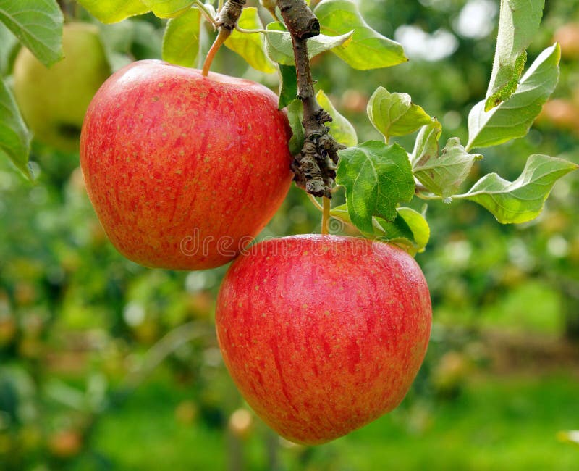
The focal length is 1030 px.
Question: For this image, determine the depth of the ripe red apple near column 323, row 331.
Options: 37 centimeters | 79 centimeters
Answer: 37 centimeters

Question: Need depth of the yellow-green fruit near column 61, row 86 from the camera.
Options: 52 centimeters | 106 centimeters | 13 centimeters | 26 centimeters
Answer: 52 centimeters

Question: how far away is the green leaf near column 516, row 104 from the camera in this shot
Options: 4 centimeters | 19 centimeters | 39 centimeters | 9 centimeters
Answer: 39 centimeters

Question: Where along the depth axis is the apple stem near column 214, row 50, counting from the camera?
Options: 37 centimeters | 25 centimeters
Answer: 37 centimeters

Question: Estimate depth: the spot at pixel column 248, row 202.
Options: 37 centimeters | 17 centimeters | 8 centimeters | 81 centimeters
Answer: 37 centimeters

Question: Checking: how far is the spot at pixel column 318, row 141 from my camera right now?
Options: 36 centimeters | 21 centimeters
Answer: 36 centimeters

